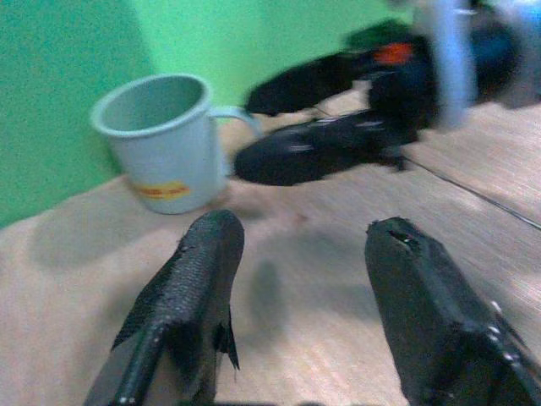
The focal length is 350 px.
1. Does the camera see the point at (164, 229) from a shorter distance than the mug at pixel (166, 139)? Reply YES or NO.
NO.
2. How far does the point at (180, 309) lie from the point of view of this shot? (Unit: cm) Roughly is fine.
6
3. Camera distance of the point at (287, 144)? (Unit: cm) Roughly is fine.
16
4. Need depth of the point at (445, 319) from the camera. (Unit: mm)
61
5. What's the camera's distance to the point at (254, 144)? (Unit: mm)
167
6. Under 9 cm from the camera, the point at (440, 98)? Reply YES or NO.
NO.
